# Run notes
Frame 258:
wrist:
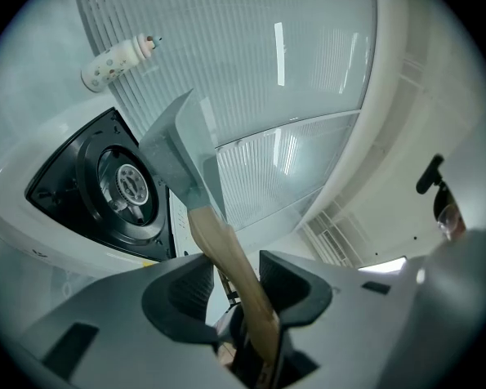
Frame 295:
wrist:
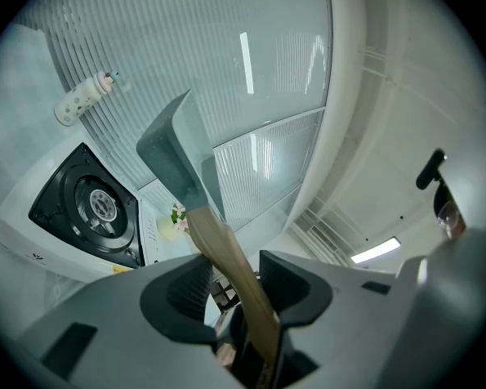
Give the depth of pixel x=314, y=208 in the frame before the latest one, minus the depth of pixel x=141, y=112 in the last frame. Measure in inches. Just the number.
86.2
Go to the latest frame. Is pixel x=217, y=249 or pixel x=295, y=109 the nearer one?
pixel x=217, y=249
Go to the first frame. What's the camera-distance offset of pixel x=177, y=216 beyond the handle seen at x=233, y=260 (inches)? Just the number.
7.4
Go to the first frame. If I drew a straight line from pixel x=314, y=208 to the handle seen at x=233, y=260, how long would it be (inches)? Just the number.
114.5
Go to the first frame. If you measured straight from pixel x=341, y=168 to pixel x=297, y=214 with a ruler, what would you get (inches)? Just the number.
45.0
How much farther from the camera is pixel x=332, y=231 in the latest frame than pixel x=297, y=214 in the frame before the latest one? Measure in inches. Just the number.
27.4
